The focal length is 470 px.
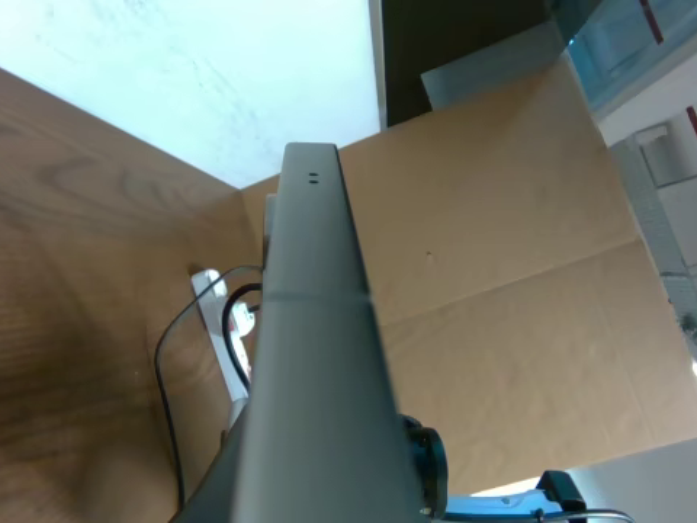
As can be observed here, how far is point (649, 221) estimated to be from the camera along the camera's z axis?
117.24 inches

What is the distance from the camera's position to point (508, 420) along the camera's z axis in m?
1.017

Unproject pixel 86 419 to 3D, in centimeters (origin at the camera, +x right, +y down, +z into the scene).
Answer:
(-21.7, 13.0, 37.3)

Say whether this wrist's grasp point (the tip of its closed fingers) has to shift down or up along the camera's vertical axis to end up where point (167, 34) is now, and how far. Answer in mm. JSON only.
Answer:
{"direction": "up", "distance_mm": 261}

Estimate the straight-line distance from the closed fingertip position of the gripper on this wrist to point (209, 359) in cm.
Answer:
58.7

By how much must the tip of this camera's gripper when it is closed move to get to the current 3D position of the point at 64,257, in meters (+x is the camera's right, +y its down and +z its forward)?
(-0.253, -0.037, 0.319)

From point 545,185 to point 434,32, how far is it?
0.392 m

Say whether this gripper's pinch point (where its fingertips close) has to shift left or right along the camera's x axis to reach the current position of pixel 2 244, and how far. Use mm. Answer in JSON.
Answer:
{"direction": "left", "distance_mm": 262}

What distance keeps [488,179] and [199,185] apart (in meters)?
0.596

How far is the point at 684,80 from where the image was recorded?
213.6 cm

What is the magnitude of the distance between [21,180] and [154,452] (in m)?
0.282

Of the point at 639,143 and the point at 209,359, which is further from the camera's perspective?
the point at 639,143

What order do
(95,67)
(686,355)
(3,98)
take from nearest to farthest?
(3,98) → (95,67) → (686,355)

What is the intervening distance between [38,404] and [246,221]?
0.755 metres

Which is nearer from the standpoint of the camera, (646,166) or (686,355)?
(686,355)

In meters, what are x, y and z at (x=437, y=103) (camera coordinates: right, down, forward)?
(0.191, -0.341, 1.038)

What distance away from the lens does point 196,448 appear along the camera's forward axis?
2.85 inches

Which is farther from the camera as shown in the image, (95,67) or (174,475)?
(95,67)

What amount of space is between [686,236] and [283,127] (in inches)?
115.29

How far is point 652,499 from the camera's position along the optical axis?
315.3cm

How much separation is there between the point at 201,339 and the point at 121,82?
1.109 ft

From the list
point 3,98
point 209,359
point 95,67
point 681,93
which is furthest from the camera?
point 681,93

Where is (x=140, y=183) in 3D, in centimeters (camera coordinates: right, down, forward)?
(-28.1, -10.5, 61.6)

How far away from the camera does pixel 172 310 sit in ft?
1.913

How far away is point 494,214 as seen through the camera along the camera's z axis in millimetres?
1024

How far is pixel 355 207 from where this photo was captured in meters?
1.057

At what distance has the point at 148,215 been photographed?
2.010 ft
